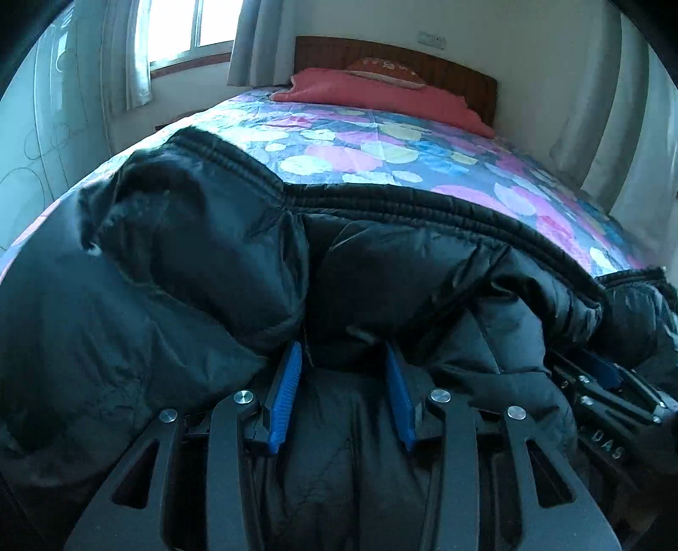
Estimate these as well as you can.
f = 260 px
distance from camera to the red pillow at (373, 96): 845 mm
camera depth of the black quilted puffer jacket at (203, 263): 89 mm
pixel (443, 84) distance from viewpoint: 1035 mm
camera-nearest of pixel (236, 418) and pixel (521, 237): Pixel (236, 418)
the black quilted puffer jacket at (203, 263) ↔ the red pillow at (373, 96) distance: 1081 mm
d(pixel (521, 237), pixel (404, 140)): 443 mm
